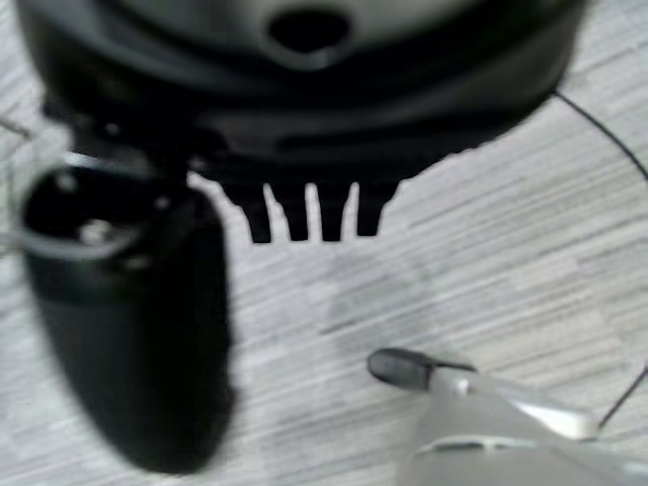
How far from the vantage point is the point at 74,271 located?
0.208 ft

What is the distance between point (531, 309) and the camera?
538mm

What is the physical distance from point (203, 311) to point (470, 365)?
584 millimetres

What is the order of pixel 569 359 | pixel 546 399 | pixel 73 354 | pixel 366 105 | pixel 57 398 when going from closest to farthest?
1. pixel 366 105
2. pixel 73 354
3. pixel 546 399
4. pixel 569 359
5. pixel 57 398

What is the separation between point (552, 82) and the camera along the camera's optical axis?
0.195 ft

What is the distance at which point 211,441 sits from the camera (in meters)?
0.124

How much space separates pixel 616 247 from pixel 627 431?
314 mm

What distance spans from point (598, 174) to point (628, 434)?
0.448 m

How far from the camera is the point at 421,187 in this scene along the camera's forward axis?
23.94 inches

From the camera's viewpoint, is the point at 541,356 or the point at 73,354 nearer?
the point at 73,354

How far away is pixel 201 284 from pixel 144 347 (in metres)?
0.024

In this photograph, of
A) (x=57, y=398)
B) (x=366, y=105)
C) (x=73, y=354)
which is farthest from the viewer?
(x=57, y=398)

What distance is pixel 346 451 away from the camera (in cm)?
59.1

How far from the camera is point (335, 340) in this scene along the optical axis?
0.622m

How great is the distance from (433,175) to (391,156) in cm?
59.3

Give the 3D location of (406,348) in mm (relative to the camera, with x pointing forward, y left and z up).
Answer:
(580, -158, -181)

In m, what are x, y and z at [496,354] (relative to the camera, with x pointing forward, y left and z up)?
(0.545, -0.308, -0.180)

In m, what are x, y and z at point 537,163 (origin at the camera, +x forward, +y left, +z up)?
(0.560, -0.391, 0.165)

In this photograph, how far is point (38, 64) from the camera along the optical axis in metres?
0.046

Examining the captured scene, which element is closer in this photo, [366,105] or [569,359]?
[366,105]

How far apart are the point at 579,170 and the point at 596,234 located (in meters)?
0.117

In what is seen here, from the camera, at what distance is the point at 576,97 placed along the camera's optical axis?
555mm

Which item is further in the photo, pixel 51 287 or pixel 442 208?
pixel 442 208
